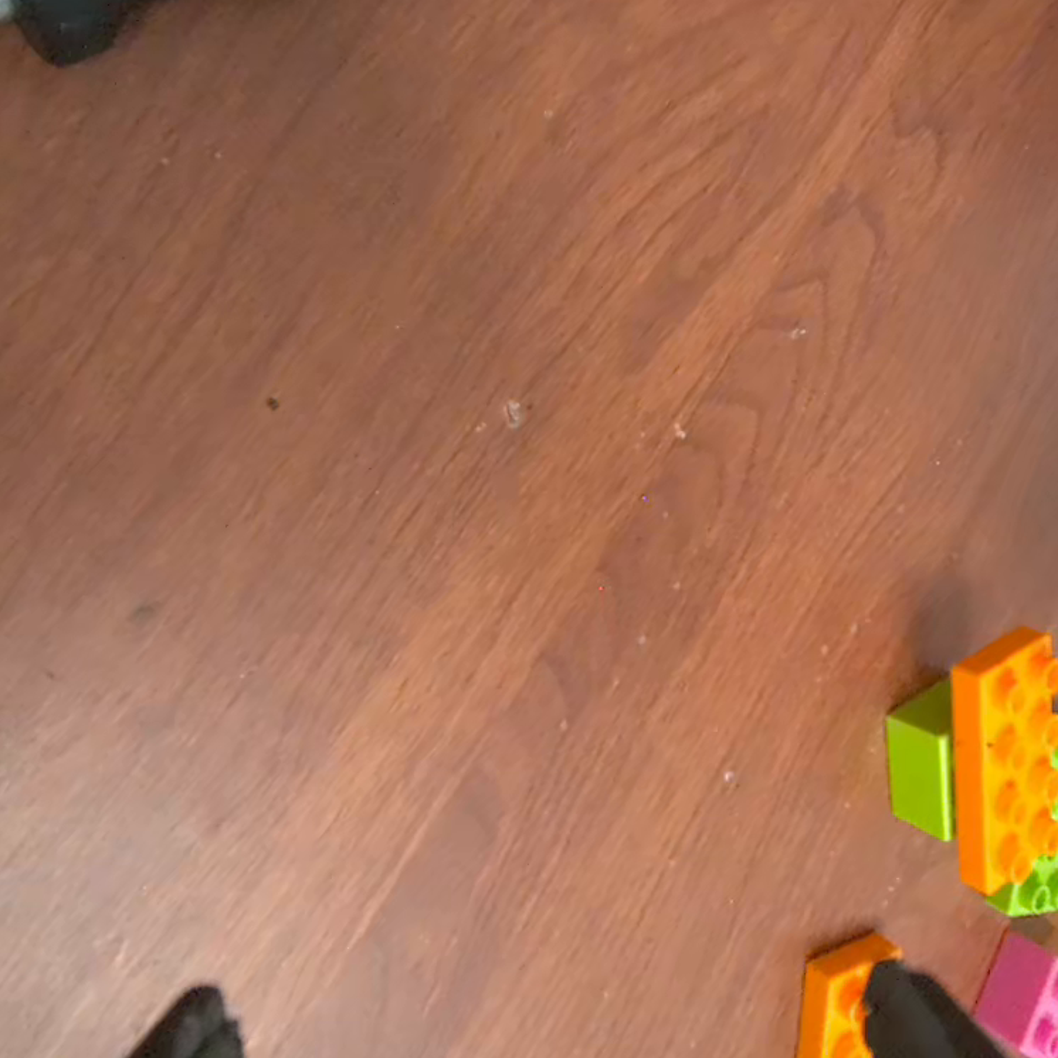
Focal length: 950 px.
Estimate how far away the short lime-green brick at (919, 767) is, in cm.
26.2
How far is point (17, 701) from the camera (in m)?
0.158
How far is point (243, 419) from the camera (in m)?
0.172
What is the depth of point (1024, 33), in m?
0.280
